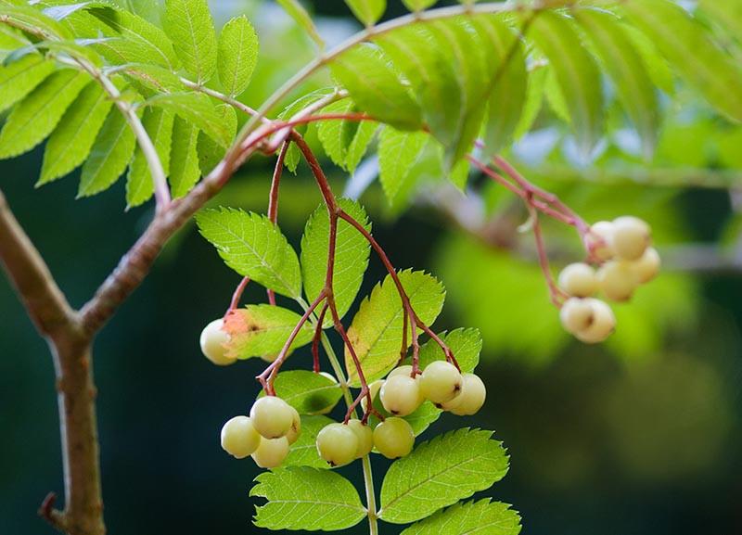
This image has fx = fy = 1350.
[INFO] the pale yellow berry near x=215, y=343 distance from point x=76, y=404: 0.04 metres.
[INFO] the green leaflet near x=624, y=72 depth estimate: 0.27 metres.
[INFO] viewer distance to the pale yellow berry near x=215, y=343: 0.31 metres.
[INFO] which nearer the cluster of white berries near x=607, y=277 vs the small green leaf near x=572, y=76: The small green leaf.
